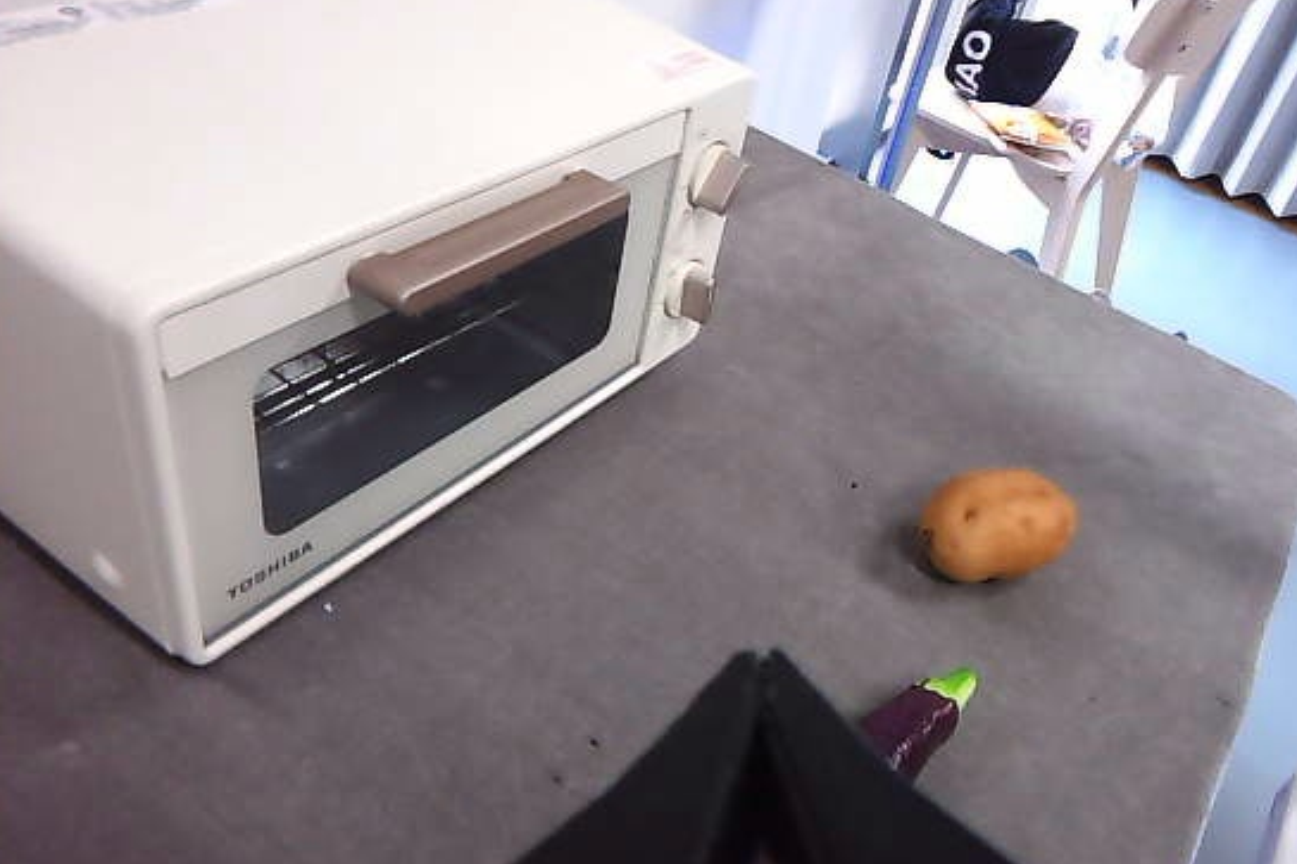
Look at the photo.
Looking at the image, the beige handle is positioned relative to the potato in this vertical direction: up.
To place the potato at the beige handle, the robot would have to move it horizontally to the left in the image.
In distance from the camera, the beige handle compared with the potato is closer.
